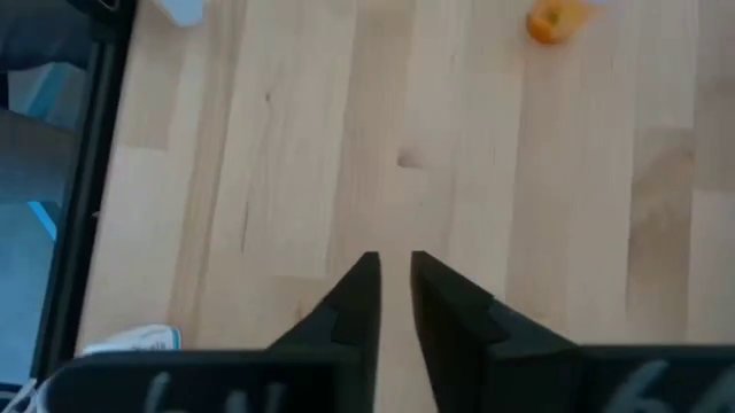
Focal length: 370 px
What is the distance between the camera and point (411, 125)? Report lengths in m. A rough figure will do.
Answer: It's 0.30 m away.
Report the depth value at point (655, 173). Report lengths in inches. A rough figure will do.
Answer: Approximately 12 in.
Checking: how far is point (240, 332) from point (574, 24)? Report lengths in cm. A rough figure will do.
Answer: About 35 cm.
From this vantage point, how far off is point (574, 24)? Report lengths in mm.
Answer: Maybe 277 mm.
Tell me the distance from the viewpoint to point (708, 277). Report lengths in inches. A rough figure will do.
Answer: 11 in or so.
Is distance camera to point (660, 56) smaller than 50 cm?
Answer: yep
